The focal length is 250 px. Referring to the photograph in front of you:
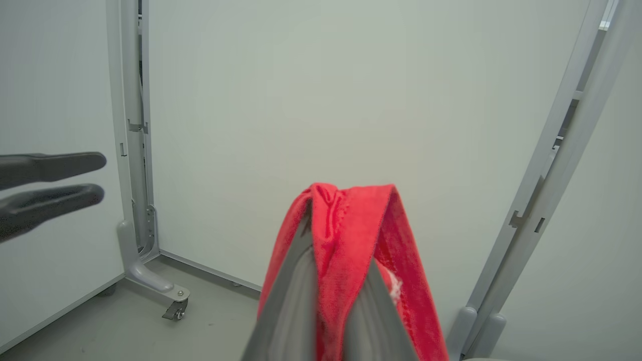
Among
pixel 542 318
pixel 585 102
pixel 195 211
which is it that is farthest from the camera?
pixel 195 211

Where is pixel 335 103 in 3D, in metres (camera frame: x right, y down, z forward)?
(0.030, -0.224, 0.566)

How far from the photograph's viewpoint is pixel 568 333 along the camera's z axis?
56.6 cm

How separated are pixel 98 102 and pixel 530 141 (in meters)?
0.967

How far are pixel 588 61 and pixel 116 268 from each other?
4.070ft

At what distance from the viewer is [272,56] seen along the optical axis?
0.571 metres

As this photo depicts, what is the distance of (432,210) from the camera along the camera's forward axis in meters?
0.580

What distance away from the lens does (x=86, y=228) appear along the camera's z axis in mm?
602

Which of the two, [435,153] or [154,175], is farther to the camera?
[154,175]

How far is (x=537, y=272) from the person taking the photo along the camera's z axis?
0.550 meters

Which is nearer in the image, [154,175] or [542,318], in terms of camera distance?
[542,318]

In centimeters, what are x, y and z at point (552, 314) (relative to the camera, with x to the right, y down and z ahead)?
(56.1, 28.2, 56.5)

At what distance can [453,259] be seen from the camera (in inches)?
23.51

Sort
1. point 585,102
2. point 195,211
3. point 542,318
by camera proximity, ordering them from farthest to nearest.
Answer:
point 195,211
point 542,318
point 585,102

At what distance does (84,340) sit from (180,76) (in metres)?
0.755

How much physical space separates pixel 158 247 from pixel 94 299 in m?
0.236

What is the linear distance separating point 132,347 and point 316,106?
79.1 centimetres

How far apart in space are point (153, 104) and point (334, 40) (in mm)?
561

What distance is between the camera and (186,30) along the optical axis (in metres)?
0.606

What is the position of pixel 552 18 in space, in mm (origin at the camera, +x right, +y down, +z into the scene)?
(416, -327, 411)

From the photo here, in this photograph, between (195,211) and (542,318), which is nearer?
(542,318)

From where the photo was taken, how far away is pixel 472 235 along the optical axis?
570 millimetres

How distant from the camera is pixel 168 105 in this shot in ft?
2.280
